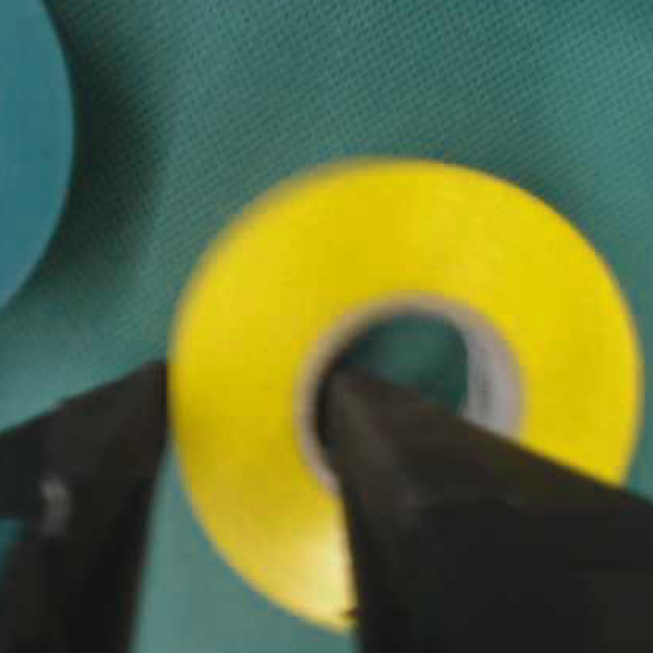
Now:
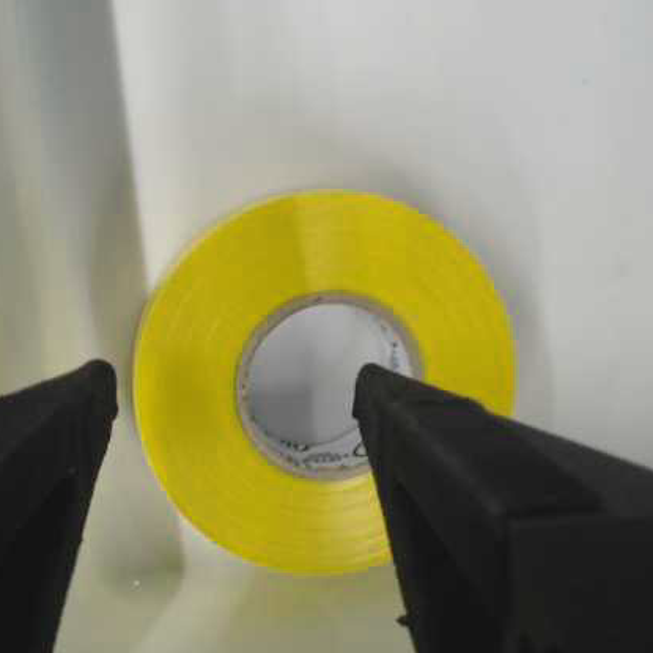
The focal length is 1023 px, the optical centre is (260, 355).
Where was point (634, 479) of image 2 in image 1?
on the gripper
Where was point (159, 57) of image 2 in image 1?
out of view
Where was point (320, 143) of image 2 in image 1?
out of view
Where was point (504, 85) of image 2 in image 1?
out of view
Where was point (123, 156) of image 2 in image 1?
out of view
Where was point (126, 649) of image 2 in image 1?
out of view
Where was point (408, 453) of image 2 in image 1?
on the gripper
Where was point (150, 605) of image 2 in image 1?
out of view
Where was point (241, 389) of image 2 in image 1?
moved
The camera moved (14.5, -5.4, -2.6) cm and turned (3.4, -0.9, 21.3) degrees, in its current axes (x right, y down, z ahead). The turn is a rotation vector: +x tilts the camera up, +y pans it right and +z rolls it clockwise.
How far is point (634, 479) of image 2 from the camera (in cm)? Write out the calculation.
In image 1: it moves with the camera, so can't triangulate
Depth by eye: about 9.9 cm
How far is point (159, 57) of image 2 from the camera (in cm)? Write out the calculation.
In image 1: out of view, so can't triangulate
Depth by eye: about 19.9 cm
